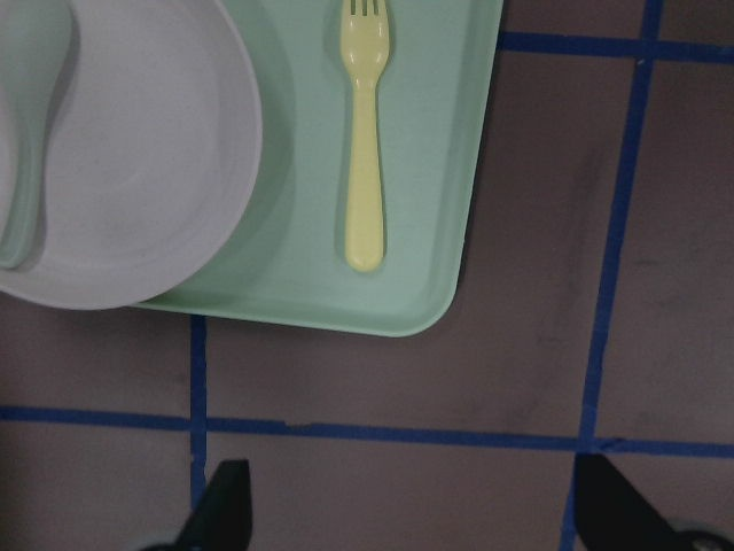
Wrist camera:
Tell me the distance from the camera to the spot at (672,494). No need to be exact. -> 0.34 m.
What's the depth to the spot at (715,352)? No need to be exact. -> 0.32 m.
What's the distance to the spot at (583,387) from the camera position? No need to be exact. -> 0.33 m.
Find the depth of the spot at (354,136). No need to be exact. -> 0.29 m.
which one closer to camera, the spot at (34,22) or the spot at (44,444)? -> The spot at (34,22).
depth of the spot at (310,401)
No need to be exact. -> 0.33 m.
